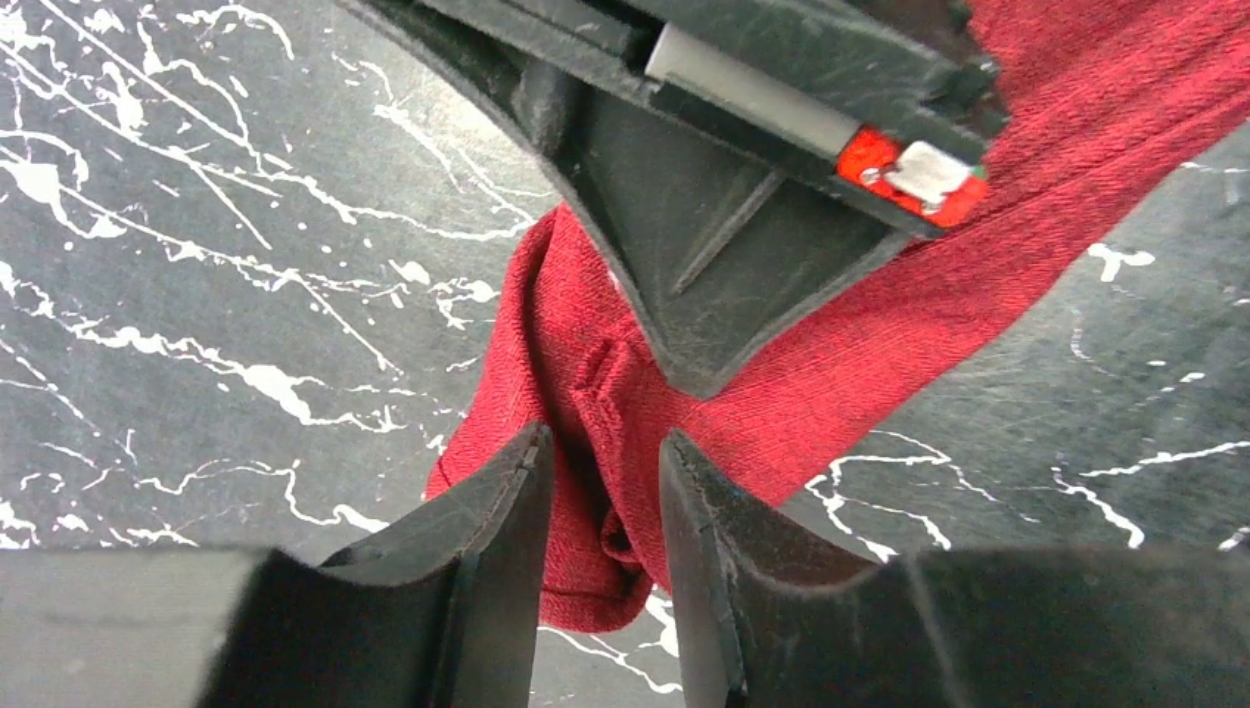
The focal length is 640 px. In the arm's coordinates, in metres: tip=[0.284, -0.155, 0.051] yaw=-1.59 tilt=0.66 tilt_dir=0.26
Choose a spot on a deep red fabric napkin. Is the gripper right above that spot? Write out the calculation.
Deep red fabric napkin: at (1126, 70)
Spot straight below the gripper: (612, 421)
Gap right in the picture ≈ 0.097 m
Gap up in the picture ≈ 0.077 m
Picture right, in the arm's axes = (cos(yaw), sin(yaw)) = (cos(-1.59), sin(-1.59)) = (-0.019, -1.000)
Picture up, in the arm's axes = (-sin(yaw), cos(yaw)) = (1.000, -0.019)
Move = gap right · picture right + gap up · picture up = 0.097 · (-0.019, -1.000) + 0.077 · (1.000, -0.019) = (0.075, -0.098) m
Goal = tip + move = (0.284, -0.155) + (0.075, -0.098) = (0.359, -0.253) m
Distance to move = √(0.075² + (-0.098)²) = 0.123 m
Lined up (within 0.02 m)? 0.123 ≥ 0.02, so no
